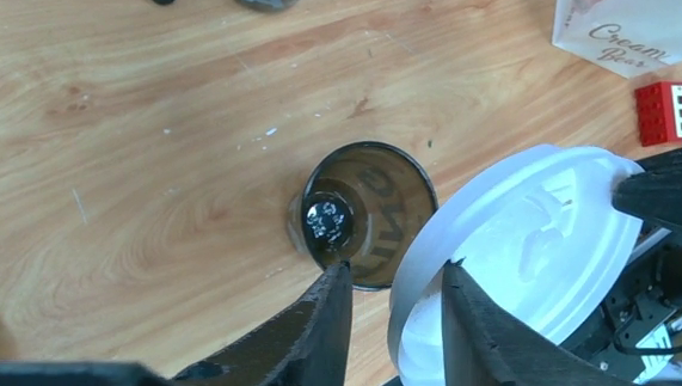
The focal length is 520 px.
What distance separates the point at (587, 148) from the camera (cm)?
around 14 centimetres
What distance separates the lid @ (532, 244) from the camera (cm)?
around 16 centimetres
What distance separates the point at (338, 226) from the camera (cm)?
around 39 centimetres
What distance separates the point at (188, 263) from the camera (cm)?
around 36 centimetres
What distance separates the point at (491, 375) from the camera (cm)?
around 7 centimetres
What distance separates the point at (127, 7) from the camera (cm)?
around 36 centimetres
